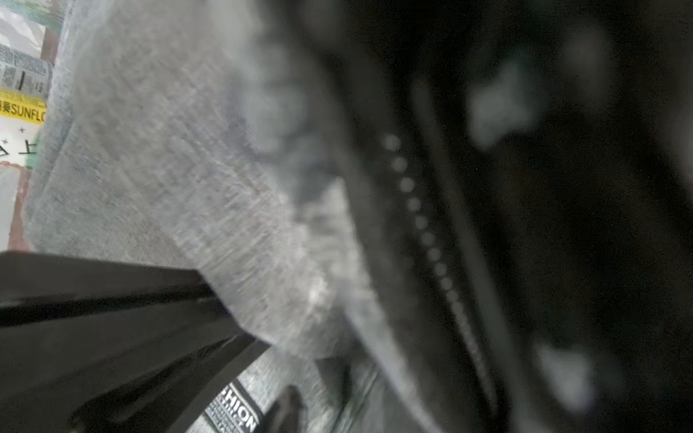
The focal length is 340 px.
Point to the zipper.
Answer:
[434,255]

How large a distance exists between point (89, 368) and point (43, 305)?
2.3 centimetres

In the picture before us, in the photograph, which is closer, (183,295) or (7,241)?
(183,295)

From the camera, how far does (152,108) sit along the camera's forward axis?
4.60 inches

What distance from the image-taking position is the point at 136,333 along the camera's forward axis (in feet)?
0.31

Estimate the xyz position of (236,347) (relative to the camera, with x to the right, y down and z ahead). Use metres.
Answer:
(-0.036, 0.041, 0.123)

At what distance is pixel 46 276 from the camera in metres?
0.10

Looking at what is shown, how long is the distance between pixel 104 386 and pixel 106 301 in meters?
0.02

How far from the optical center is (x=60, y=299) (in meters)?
0.10

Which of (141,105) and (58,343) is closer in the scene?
(58,343)

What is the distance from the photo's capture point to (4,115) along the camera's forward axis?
0.40 meters

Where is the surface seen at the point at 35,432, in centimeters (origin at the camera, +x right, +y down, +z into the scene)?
(-6.1, 4.0, 7.9)

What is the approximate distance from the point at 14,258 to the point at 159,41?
70mm

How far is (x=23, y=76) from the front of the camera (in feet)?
1.54

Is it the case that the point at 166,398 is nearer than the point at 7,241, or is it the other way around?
the point at 166,398

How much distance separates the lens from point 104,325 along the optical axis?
92 millimetres

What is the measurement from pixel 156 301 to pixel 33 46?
0.70 meters

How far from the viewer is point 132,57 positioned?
0.395ft
